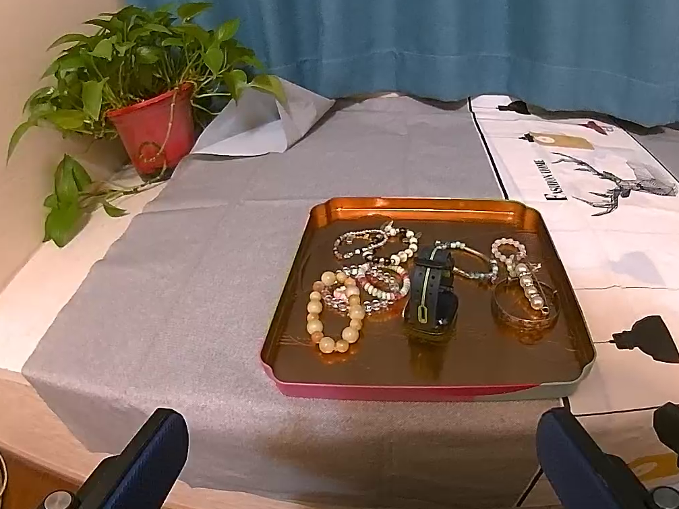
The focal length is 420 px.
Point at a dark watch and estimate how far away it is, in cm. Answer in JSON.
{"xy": [432, 297], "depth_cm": 29.2}
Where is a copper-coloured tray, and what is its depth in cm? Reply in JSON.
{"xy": [560, 317], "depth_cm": 32.2}
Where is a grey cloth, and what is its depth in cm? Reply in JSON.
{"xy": [203, 270], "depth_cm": 41.8}
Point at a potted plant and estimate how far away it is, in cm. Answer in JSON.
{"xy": [142, 102], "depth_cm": 51.7}
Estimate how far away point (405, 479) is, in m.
0.312
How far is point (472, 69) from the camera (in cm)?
69.4
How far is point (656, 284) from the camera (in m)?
0.341
